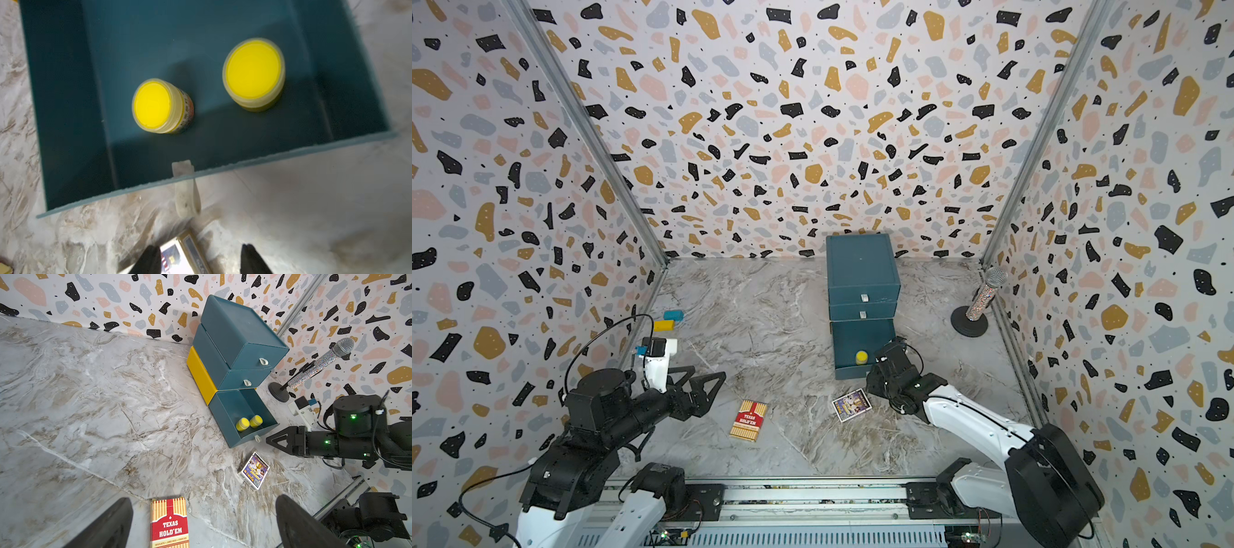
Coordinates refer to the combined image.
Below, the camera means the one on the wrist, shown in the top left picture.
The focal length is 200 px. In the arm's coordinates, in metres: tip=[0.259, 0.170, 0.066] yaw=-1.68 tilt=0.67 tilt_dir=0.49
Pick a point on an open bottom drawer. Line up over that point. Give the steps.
Open bottom drawer: at (53, 90)
Going straight down, the gripper lands at: (231, 222)
Offset right in the picture ≈ -0.124 m
Offset up in the picture ≈ 0.091 m
Picture right, in the arm's axes = (cos(yaw), sin(yaw)) = (cos(-1.68), sin(-1.68)) = (-0.109, -0.994)
Picture up, in the arm's axes = (-sin(yaw), cos(yaw)) = (0.994, -0.109)
Move = offset right · picture right + offset up · picture up = -0.124 · (-0.109, -0.994) + 0.091 · (0.994, -0.109) = (0.104, 0.113) m
Goal = tip + move = (0.259, 0.170) + (0.104, 0.113) = (0.363, 0.283) m
Length of the move = √(0.104² + 0.113²) = 0.154 m
Already lined up (within 0.02 m)? 0.154 ≥ 0.02, so no
